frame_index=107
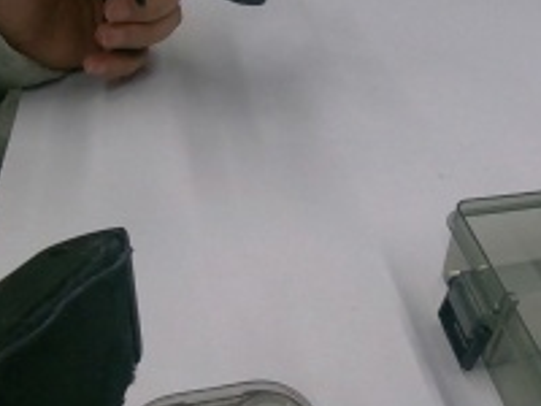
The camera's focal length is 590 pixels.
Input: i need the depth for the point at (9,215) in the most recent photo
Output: 28.4 cm.
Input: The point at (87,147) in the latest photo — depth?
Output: 31.9 cm.
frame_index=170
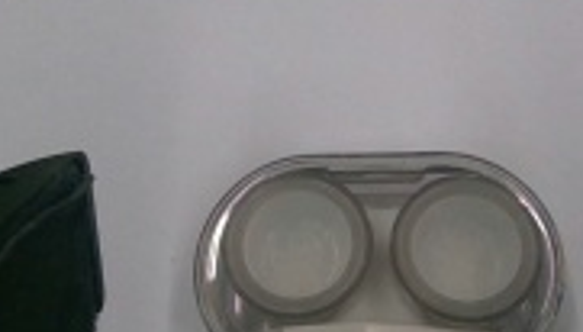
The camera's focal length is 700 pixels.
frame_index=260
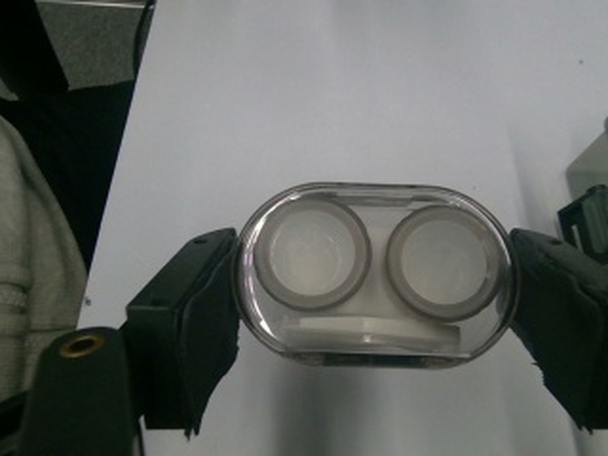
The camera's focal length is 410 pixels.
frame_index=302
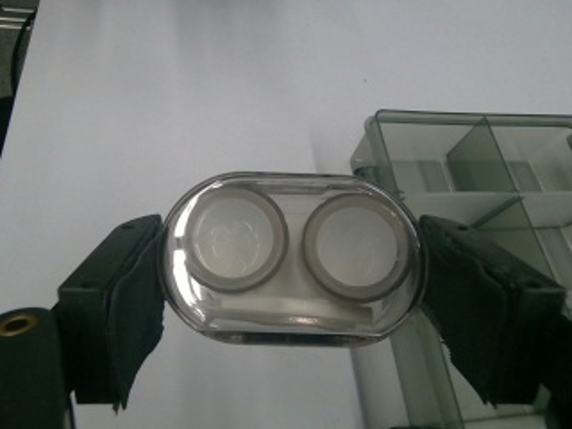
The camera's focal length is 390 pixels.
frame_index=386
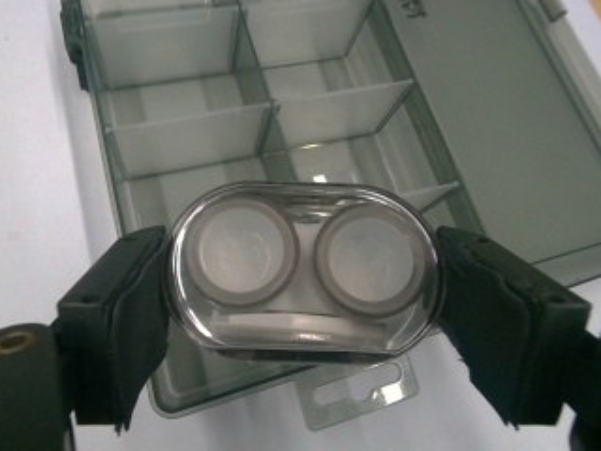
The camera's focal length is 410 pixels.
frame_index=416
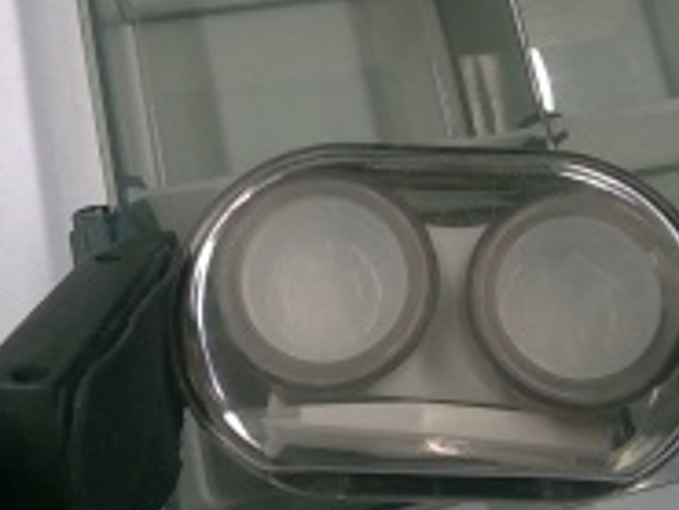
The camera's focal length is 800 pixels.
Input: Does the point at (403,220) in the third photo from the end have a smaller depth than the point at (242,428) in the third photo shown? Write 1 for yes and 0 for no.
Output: 1
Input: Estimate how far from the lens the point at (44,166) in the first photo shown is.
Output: 30.9 cm.
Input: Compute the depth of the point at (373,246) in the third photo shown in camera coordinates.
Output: 8.0 cm.
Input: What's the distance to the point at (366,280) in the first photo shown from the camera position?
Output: 25.0 cm.
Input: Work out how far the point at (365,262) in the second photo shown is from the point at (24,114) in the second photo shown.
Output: 8.6 cm.
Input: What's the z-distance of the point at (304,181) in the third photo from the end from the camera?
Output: 8.3 cm.
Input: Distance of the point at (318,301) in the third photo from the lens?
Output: 7.6 cm.
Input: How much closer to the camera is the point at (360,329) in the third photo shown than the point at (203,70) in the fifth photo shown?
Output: 12.1 cm.
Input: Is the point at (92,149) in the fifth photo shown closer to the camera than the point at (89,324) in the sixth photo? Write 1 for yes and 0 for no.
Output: 0
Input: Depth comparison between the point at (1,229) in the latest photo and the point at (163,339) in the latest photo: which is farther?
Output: The point at (1,229) in the latest photo.
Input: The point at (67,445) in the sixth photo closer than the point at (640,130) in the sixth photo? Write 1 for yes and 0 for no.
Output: 1
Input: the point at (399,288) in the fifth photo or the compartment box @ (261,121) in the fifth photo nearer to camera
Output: The point at (399,288) in the fifth photo.
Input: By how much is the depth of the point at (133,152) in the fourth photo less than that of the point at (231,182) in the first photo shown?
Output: 9.0 cm.
